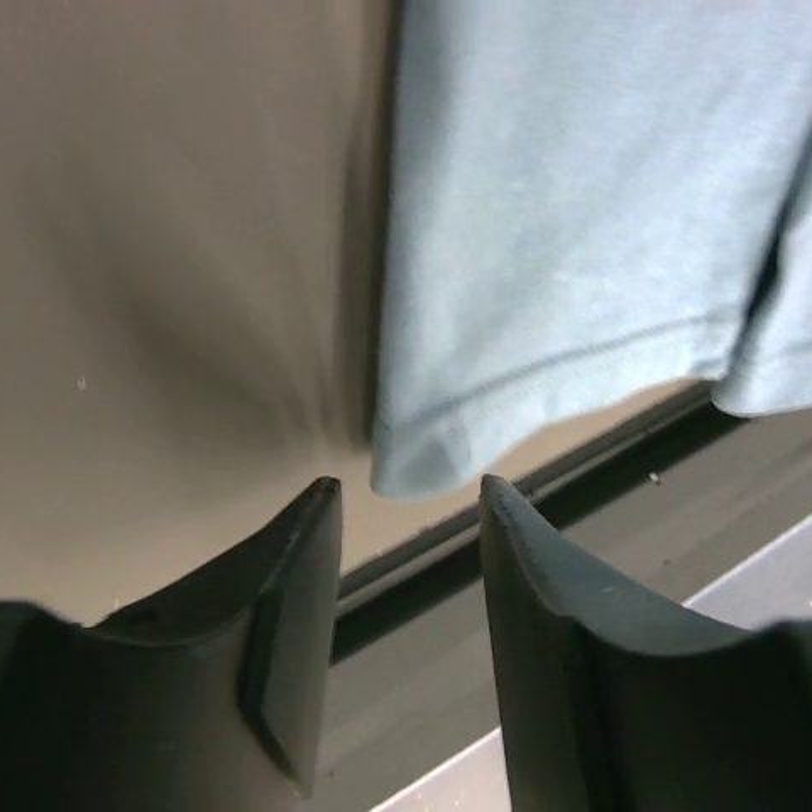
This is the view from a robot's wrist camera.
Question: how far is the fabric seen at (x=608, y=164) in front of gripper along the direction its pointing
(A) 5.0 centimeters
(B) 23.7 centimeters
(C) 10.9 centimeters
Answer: A

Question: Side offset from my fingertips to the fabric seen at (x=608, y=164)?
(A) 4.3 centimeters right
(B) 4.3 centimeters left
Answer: A

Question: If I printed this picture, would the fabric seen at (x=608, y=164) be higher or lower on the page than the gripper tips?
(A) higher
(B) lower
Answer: A

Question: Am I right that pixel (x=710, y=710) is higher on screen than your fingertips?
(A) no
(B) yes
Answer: A

